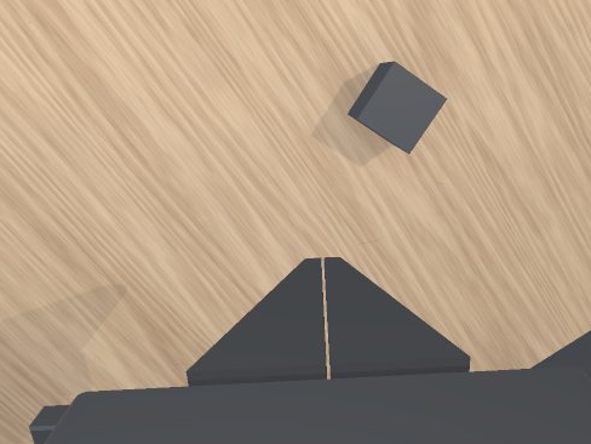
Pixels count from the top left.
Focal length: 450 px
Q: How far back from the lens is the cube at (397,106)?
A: 26.0 cm
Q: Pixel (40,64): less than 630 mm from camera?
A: Yes
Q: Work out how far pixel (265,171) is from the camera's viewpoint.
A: 31.0 cm
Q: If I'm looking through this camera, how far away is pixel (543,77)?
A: 29.6 cm
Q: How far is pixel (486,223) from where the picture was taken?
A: 32.9 cm
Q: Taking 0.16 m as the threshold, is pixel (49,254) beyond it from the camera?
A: Yes
